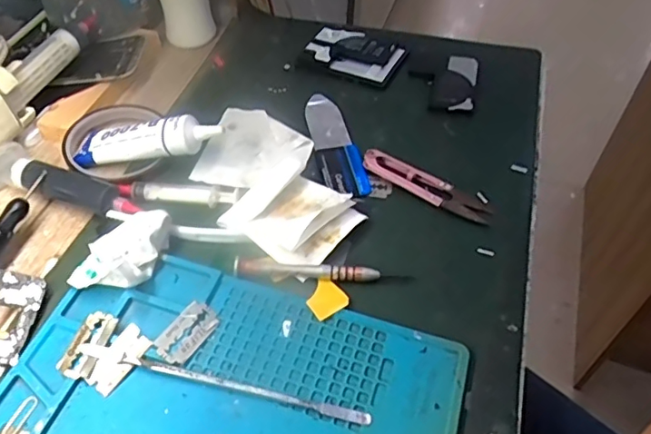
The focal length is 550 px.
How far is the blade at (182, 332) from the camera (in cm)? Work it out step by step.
Opposite edges: (210, 307), (162, 359)
Physical size parallel to the image plane ~ 4.3 cm
Apparent size = sqrt((210 - 162)**2 + (359 - 307)**2) = 71 px
Distance = focal length * physical size / apparent size = 550 * 4.3 / 71 = 33.3 cm
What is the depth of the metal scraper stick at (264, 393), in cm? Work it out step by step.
Opposite edges: (132, 363), (371, 420)
Physical size parallel to the image plane ~ 13.9 cm
Apparent size = sqrt((371 - 132)**2 + (420 - 363)**2) = 246 px
Distance = focal length * physical size / apparent size = 550 * 13.9 / 246 = 31.1 cm
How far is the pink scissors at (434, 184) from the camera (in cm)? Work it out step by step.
Opposite edges: (364, 155), (489, 218)
Physical size parallel to the image plane ~ 10.4 cm
Apparent size = sqrt((489 - 364)**2 + (218 - 155)**2) = 140 px
Distance = focal length * physical size / apparent size = 550 * 10.4 / 140 = 40.9 cm
